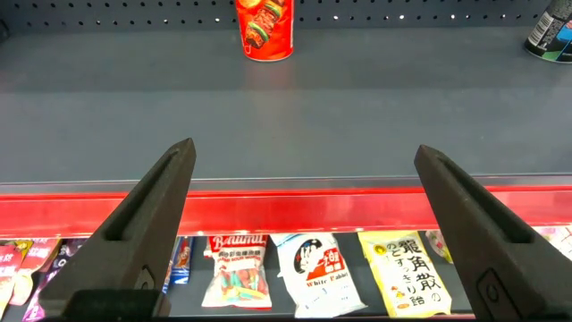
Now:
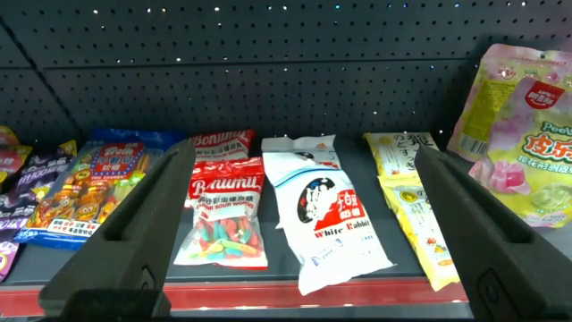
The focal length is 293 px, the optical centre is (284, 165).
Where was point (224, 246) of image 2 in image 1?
[239, 291]
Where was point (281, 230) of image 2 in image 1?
[282, 278]
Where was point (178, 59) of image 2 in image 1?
hidden
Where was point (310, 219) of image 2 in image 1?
[303, 271]
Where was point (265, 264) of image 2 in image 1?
[270, 305]
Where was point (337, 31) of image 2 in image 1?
hidden
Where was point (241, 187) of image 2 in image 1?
[251, 242]
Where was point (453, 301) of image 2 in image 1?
out of view
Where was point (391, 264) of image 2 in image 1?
[363, 305]
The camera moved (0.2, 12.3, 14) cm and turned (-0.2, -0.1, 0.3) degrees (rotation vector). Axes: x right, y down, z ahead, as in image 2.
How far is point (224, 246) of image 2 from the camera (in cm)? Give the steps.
Same point in image 1: (239, 291)
Lens distortion: small
With the camera's turn undone = (239, 291) rotated by (0.2, 0.1, -0.3) degrees = (240, 290)
Parallax in y = 290 − 246 = 44 px
Pixels from centre = 290 − 165 = 125 px
Depth = (focal length × move down − pixels from centre × move ahead) ÷ parallax = (293 × 12.3 − 125 × 14) ÷ 44 = (3603.9 − 1750) ÷ 44 = 1853.9 ÷ 44 = 42.1 cm
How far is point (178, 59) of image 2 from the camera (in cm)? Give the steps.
Same point in image 1: hidden, so can't triangulate
Depth ≈ 47.5 cm
